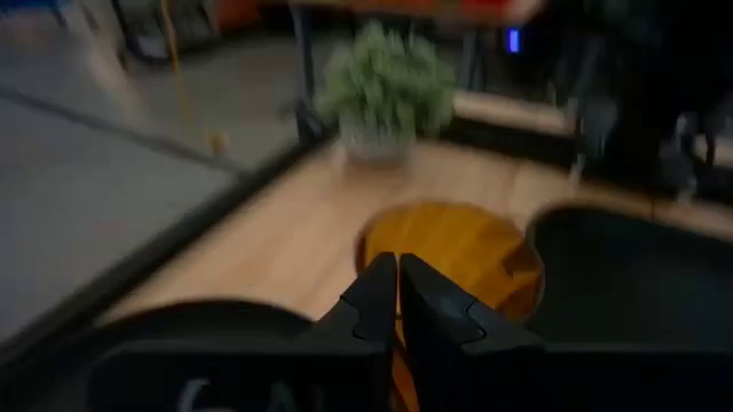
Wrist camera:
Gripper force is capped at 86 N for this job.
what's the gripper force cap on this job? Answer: The gripper force cap is 86 N.
What's the z-distance of point (111, 309) from the camera? Answer: 26.4 centimetres
Give me the direct distance from point (288, 101) to the point at (458, 258). Answer: 277.3 centimetres
Camera distance of the point at (458, 258)? Answer: 18.5 centimetres
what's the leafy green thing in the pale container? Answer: A potted plant
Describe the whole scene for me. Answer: A dim, blurry view over a light wooden surface with a dark edge. A leafy green plant in a pale pot stands towards the back, with a rounded orange-yellow item nearer the camera and dark rounded shapes on either side. Dark gripper fingers show at the bottom, and there's a grey floor off to the left.
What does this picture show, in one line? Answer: It's a dark, out-of-focus wrist-camera shot of a wooden surface holding a plant and a rounded orange-yellow item, with the gripper in the foreground.
